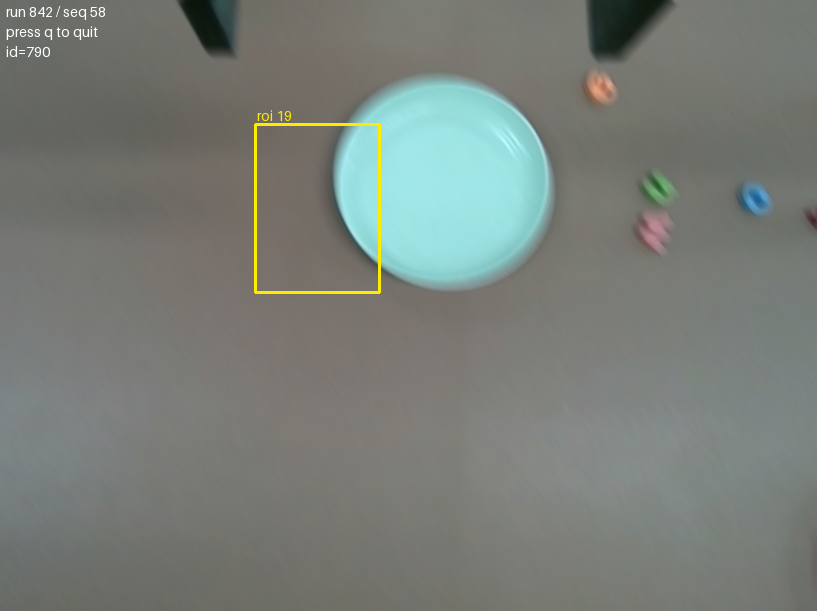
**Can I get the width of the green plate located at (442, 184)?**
7.8 inches

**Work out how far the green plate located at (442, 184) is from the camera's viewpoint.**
22.7 inches

